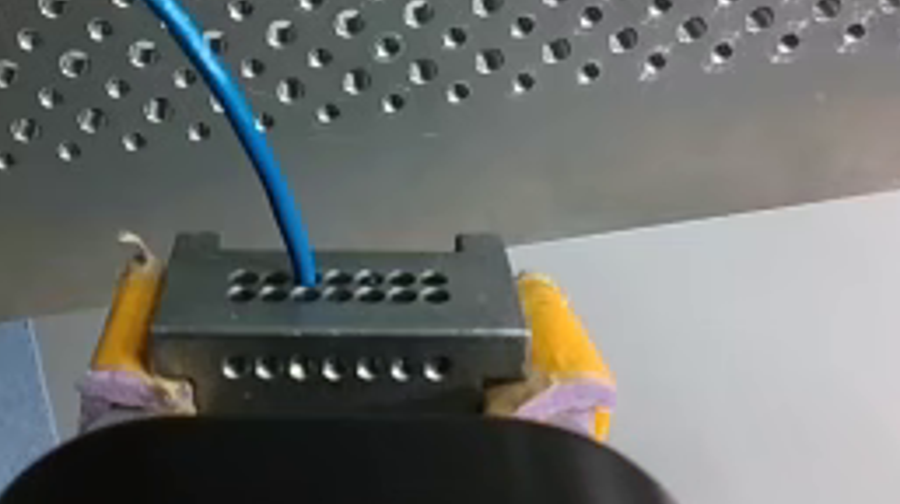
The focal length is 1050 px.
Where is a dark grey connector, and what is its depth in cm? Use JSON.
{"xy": [327, 306], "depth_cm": 10.6}
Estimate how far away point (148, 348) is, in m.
0.107
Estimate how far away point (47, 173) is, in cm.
32.2
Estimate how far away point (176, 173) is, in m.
0.322
